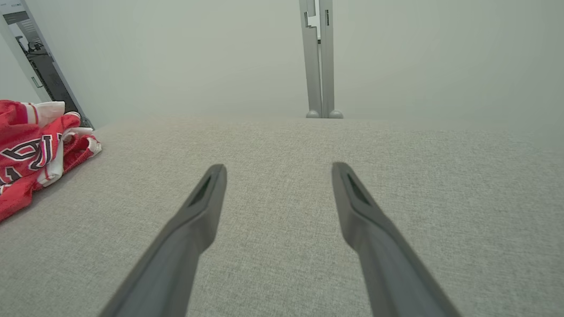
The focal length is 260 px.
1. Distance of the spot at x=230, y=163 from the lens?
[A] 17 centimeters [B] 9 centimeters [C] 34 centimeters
[C]
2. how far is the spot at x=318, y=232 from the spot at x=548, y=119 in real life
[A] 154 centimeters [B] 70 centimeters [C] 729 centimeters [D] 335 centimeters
[B]
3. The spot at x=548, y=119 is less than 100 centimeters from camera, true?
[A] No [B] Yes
[B]
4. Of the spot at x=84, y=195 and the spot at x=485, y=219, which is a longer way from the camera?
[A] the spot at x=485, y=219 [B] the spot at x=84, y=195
[B]
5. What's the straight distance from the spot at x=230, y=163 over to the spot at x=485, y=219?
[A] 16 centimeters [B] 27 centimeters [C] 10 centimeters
[B]
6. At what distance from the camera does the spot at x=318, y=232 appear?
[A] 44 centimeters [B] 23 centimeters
[B]
